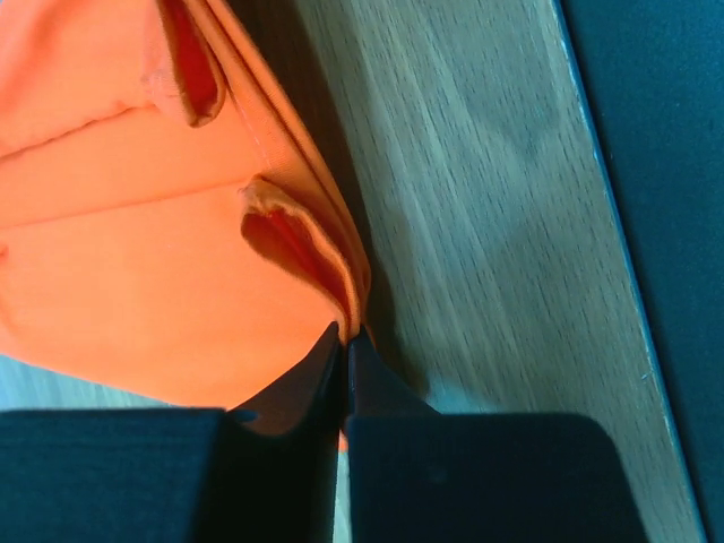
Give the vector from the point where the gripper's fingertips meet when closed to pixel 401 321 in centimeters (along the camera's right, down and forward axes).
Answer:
(1.8, -0.2, -0.2)

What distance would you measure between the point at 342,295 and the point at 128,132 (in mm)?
150

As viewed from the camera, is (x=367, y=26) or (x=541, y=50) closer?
(x=541, y=50)

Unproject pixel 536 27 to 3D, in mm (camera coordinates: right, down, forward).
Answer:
(43, -63, 110)

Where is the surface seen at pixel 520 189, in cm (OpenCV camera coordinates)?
(4.2, -2.4, 11.9)

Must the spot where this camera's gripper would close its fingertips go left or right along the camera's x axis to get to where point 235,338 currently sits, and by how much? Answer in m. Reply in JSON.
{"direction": "left", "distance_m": 0.052}

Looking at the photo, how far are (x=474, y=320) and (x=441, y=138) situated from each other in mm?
55

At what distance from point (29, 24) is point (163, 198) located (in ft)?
0.349

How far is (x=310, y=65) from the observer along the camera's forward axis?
5.92 inches

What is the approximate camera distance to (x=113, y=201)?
234 mm

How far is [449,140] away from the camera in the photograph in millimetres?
128

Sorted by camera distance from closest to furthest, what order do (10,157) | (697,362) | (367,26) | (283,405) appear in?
(283,405)
(697,362)
(367,26)
(10,157)

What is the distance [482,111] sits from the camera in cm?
12.1

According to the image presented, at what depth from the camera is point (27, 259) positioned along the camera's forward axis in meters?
0.310

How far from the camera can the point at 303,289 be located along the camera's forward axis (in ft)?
0.554

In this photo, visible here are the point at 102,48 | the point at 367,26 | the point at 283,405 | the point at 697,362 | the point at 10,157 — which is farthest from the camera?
the point at 10,157

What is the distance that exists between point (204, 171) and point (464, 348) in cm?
13.1

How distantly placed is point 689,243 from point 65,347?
351 millimetres

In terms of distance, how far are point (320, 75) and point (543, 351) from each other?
4.45 inches

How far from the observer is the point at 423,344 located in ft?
0.472

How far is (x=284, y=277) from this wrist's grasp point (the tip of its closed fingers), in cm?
3.9

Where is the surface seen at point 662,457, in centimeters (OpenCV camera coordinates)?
(7.5, 4.5, 11.0)

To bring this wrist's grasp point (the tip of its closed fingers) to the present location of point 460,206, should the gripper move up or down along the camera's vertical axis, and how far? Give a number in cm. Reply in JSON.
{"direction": "up", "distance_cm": 3.7}

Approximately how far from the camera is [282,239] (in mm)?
151

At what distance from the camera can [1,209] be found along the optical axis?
1.050 ft

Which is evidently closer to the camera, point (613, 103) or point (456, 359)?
point (613, 103)

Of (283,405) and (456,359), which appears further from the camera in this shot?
(456,359)
